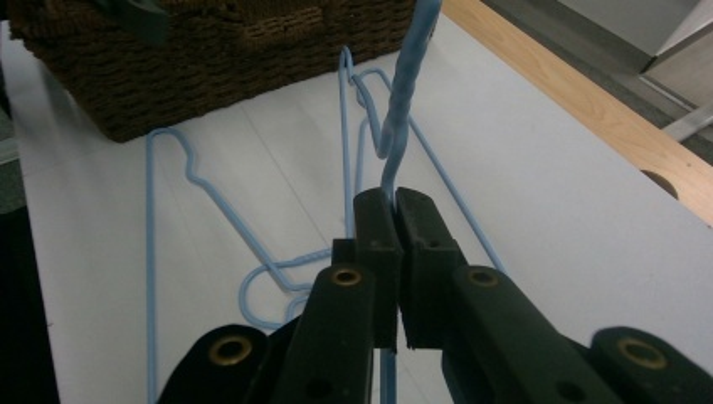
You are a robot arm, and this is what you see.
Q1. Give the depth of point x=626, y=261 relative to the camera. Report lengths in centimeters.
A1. It's 30cm away.

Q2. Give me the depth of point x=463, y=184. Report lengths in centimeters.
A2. Point x=463, y=184 sits about 33cm away.

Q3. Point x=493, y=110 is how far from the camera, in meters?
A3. 0.39m.

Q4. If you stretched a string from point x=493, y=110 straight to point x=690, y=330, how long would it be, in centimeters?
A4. Estimated: 25cm.

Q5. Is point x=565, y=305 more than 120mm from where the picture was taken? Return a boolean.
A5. true

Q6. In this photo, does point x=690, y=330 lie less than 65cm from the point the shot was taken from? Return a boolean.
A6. true

